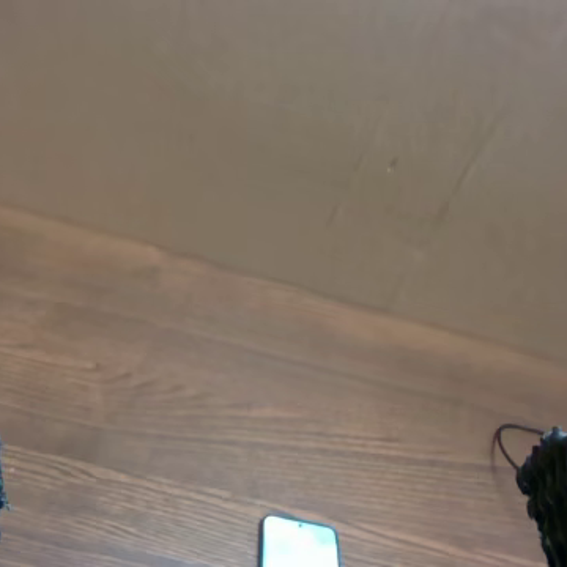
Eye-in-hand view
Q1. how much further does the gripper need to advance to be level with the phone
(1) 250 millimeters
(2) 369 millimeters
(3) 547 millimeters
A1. 1

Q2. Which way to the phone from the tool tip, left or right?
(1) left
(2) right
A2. 2

